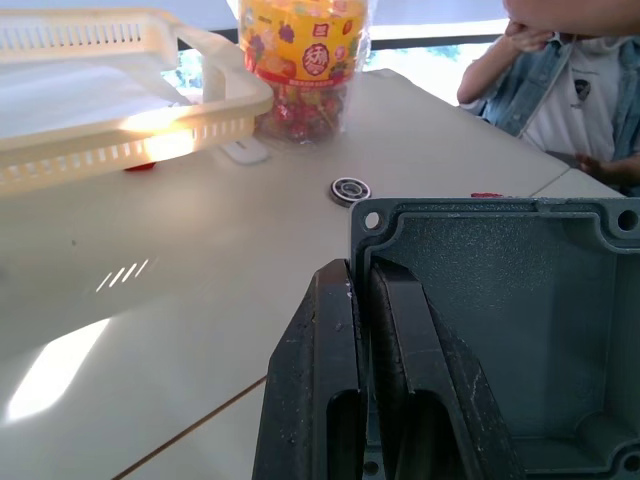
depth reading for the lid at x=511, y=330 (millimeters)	108
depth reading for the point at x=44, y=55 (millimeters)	408
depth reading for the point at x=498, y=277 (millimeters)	106
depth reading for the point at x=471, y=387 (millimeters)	60
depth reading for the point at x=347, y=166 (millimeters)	465
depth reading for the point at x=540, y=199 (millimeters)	92
